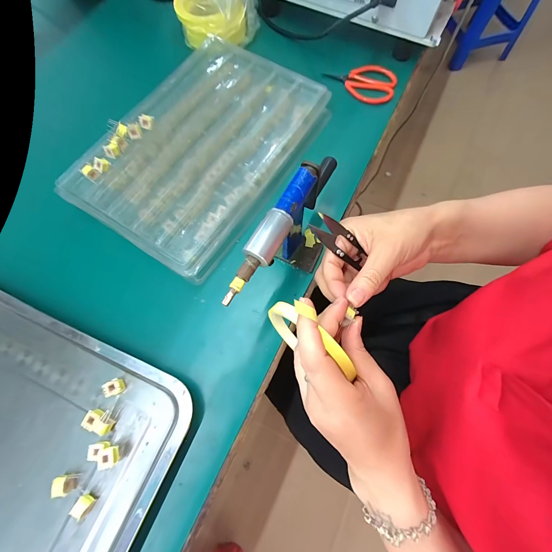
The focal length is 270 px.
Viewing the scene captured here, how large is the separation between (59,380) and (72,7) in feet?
2.396

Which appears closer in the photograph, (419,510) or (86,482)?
(419,510)

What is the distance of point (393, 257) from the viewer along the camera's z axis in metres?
0.231

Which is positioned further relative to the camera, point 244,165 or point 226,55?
point 226,55

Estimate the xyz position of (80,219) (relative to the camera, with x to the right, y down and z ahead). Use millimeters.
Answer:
(-238, -69, 333)

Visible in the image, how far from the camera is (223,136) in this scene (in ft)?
1.260

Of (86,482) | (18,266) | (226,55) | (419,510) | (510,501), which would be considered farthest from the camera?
(226,55)

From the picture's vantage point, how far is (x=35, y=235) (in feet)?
1.032

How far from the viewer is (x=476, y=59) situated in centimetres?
134.8

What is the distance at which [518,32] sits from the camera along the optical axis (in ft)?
3.995

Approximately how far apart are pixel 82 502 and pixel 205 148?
40.7cm

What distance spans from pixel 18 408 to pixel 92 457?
10.7 cm

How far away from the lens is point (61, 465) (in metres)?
0.272

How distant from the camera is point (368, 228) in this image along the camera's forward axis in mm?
249

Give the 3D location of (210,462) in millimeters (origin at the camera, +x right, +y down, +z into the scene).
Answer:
(-68, 193, 282)

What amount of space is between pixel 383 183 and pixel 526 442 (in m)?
1.265

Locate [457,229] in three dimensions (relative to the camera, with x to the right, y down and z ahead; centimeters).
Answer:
(17.1, -4.3, 25.7)

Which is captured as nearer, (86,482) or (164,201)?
(86,482)

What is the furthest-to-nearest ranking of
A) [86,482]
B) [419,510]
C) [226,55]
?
1. [226,55]
2. [86,482]
3. [419,510]

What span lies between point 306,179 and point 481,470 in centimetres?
25.0

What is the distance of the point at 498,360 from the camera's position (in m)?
0.195

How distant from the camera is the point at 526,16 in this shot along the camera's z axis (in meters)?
1.195

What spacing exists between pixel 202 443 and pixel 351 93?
522 mm
